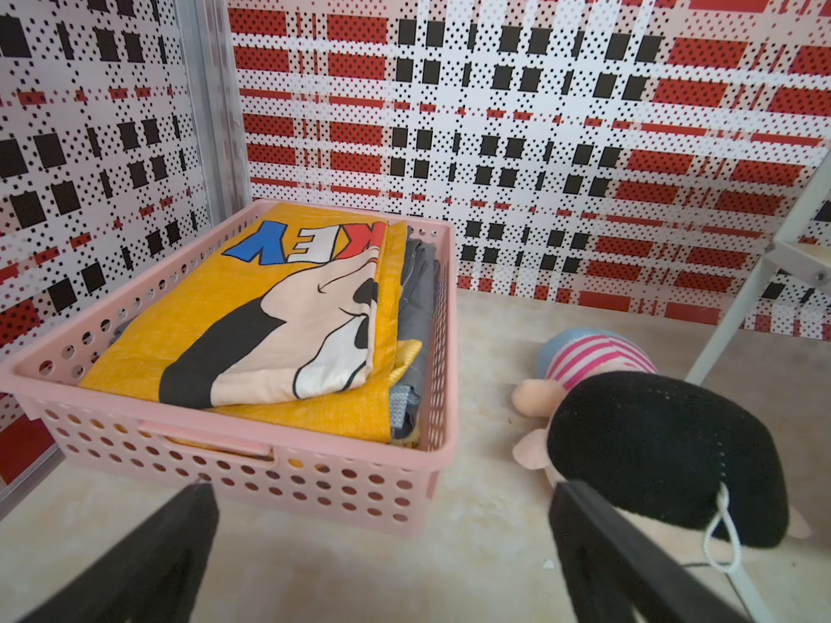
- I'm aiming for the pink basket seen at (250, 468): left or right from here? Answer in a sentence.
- The pink basket seen at (250, 468) lies to the gripper's left.
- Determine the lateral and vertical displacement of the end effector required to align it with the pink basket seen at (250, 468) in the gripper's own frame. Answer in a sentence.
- Aligning the claw with the pink basket seen at (250, 468) in the end effector's frame takes 7.7 cm to the left and 9.2 cm down.
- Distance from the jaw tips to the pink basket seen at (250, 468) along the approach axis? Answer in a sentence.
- Depth-wise, along the approach, the pink basket seen at (250, 468) lies in front of the fingers by 8.5 cm.
